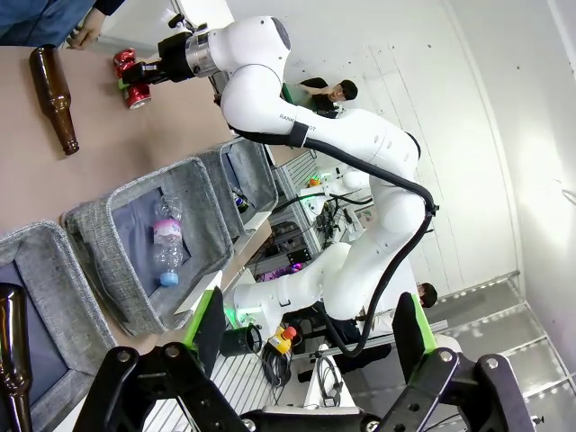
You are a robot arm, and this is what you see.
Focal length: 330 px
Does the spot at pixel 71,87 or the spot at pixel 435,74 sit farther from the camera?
The spot at pixel 435,74.
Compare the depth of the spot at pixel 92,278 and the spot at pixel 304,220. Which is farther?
The spot at pixel 304,220.
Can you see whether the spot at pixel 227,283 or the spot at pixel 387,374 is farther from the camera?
The spot at pixel 387,374.
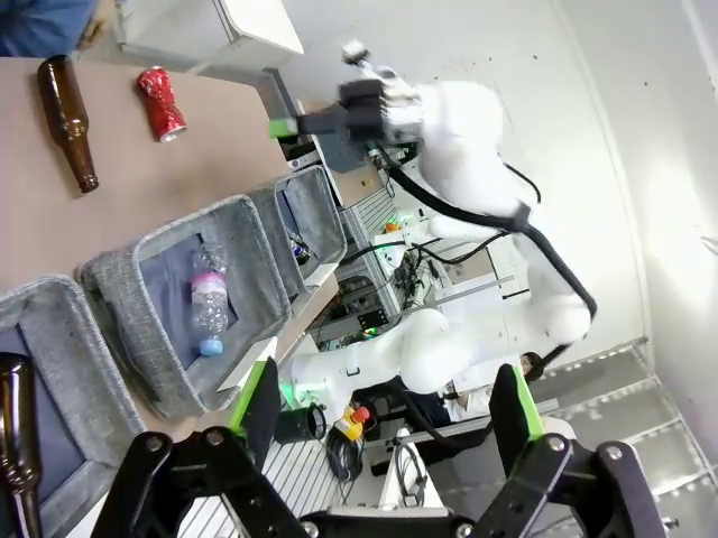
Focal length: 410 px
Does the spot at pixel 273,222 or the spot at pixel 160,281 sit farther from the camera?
The spot at pixel 273,222.
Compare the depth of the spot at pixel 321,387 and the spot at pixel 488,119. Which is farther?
The spot at pixel 321,387.
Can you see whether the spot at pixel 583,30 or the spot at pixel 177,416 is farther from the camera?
The spot at pixel 583,30.
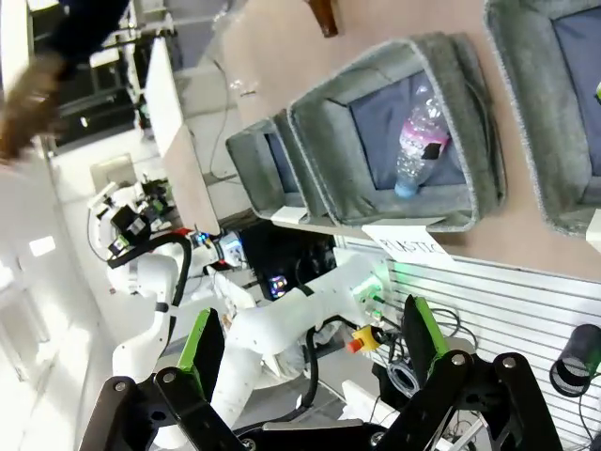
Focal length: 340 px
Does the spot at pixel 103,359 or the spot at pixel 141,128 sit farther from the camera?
The spot at pixel 141,128.
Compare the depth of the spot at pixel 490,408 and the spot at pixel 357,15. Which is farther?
The spot at pixel 357,15.
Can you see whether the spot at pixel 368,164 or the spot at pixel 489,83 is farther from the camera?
The spot at pixel 368,164.
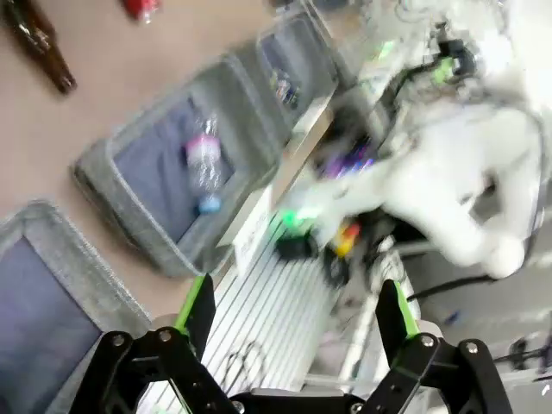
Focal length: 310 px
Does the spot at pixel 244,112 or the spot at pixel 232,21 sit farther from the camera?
The spot at pixel 232,21.
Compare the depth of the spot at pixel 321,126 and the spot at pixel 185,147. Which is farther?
The spot at pixel 321,126.
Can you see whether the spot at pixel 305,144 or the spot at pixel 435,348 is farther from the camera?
The spot at pixel 305,144.
